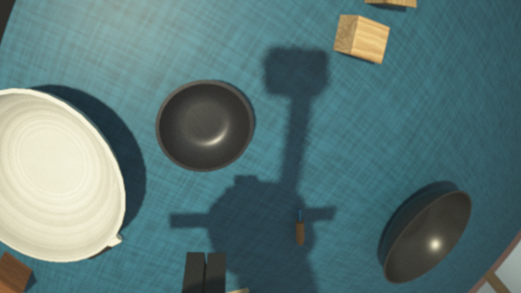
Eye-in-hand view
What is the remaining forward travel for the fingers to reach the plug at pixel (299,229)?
13.2 cm
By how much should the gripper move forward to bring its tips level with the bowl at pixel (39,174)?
10.9 cm
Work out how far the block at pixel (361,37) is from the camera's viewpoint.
19.2 cm
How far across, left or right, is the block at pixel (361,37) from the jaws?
Right: 11.1 cm
